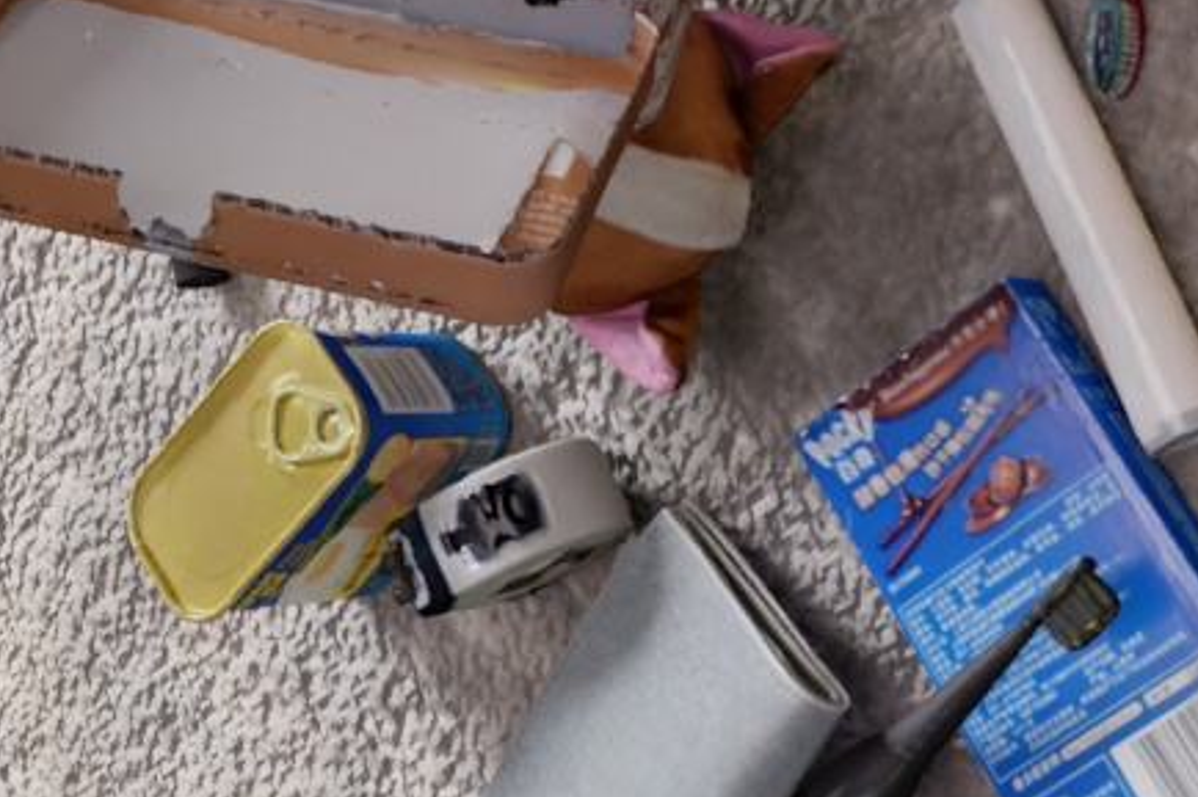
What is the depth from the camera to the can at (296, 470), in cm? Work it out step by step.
Edge pixels: (442, 333), (174, 611)
True size across the view ≈ 12.5 cm
Size in pixels = √((442 - 174)² + (611 - 333)²) = 386 px
Focal length ≈ 2530 px
Depth = focal length · true size / size in pixels = 2530 · 12.5 / 386 = 81.9 cm
